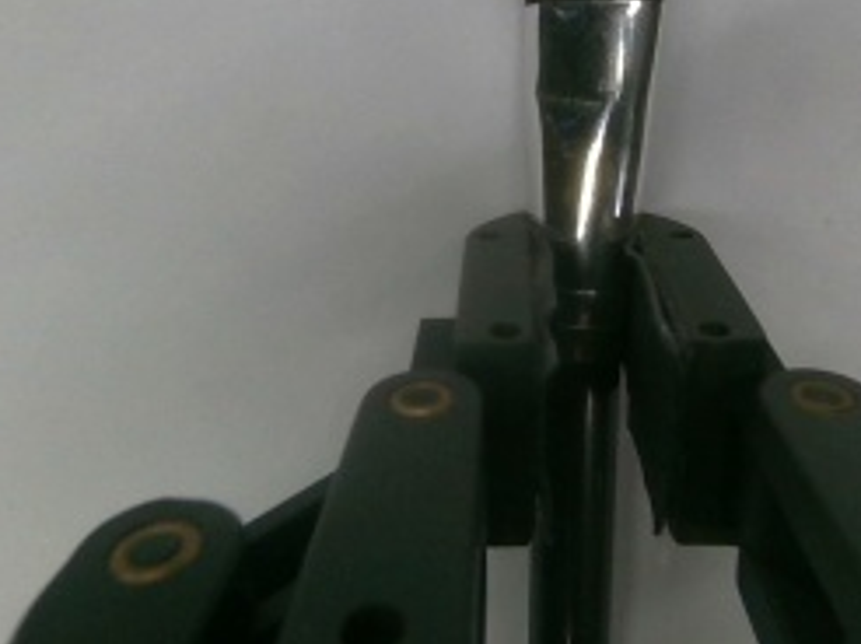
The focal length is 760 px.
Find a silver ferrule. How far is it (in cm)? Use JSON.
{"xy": [593, 36], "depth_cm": 8.0}
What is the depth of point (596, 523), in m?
0.09
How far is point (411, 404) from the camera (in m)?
0.07
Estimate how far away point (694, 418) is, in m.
0.07
